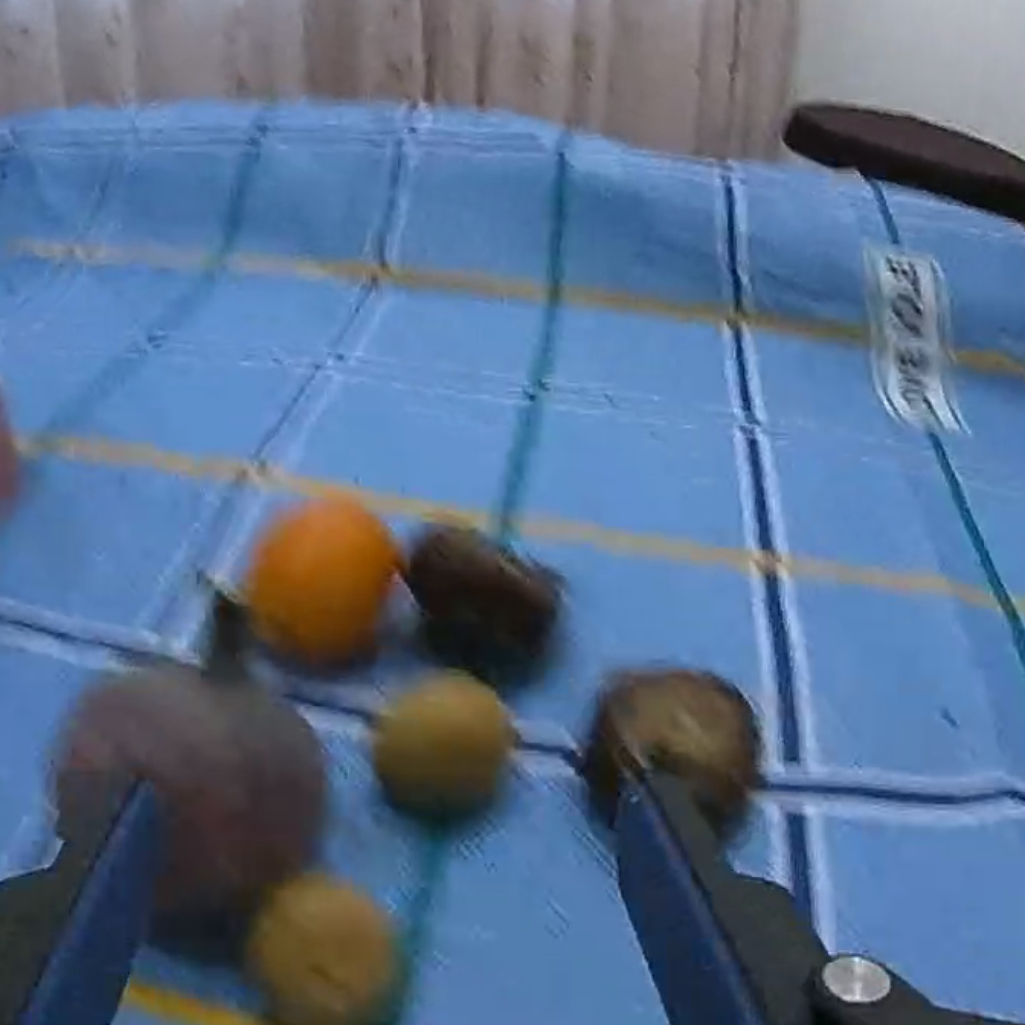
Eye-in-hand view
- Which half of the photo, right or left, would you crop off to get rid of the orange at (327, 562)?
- Left.
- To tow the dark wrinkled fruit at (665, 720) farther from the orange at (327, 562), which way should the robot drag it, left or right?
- Right.
